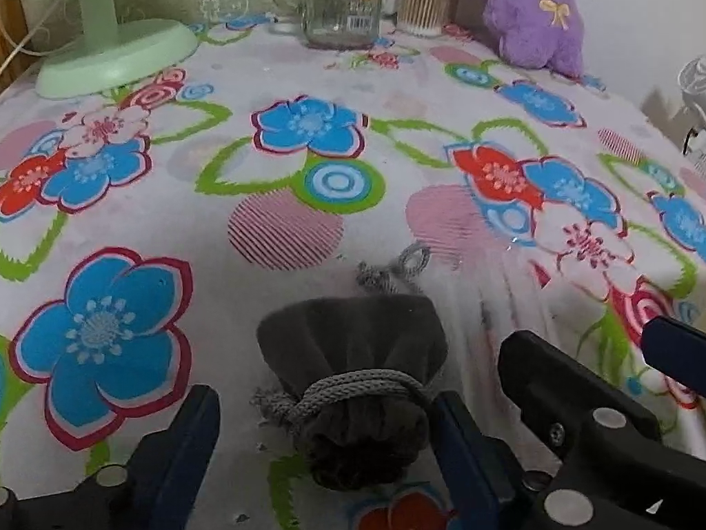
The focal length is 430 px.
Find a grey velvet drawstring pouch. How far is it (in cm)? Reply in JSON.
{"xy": [356, 364], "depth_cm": 11.4}
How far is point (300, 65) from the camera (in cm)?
32.8
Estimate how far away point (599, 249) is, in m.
0.197
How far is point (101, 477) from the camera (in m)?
0.070
